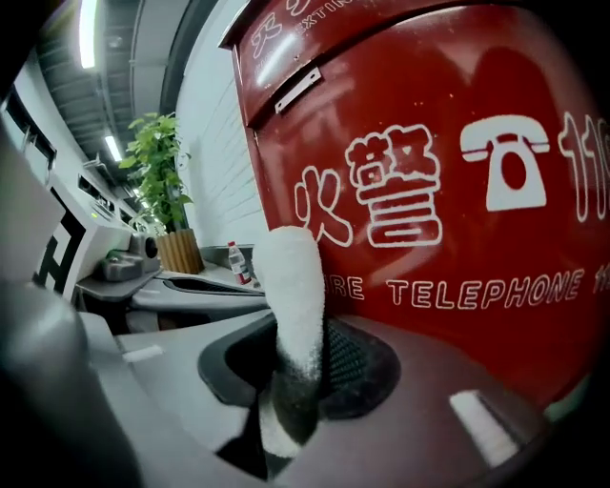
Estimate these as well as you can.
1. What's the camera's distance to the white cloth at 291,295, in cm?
It's roughly 8.2 centimetres from the lens.
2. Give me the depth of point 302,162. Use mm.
About 95 millimetres from the camera.
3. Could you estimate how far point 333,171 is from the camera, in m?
Somewhere near 0.082 metres.
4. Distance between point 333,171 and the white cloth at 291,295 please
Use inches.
It's about 3.2 inches.
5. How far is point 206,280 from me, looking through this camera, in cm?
It's about 11.2 centimetres away.
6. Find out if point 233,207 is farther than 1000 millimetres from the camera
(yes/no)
No.
